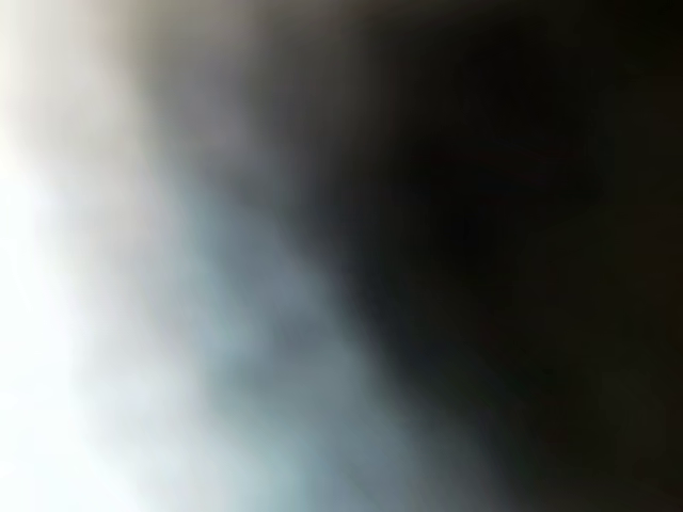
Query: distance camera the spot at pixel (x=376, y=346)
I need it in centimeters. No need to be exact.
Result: ~3 centimeters
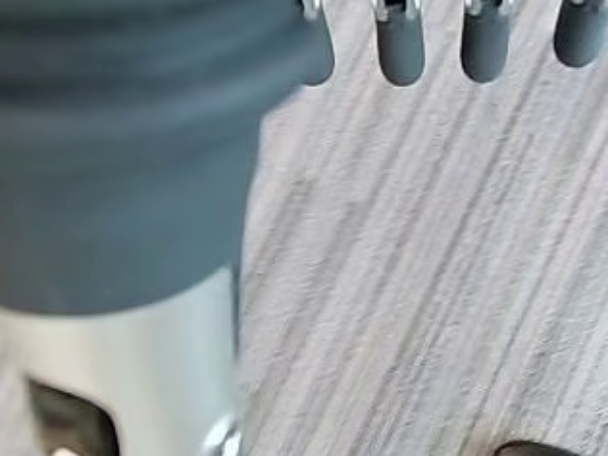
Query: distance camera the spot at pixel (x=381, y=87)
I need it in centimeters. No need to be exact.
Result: ~63 centimeters
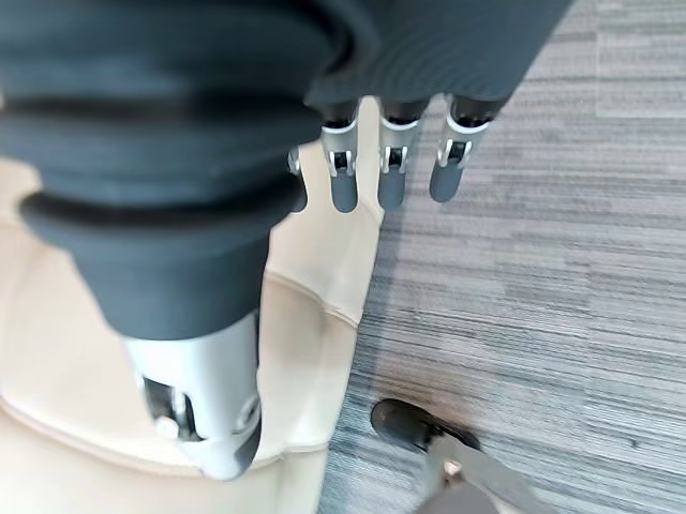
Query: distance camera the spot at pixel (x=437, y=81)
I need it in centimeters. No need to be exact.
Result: ~7 centimeters
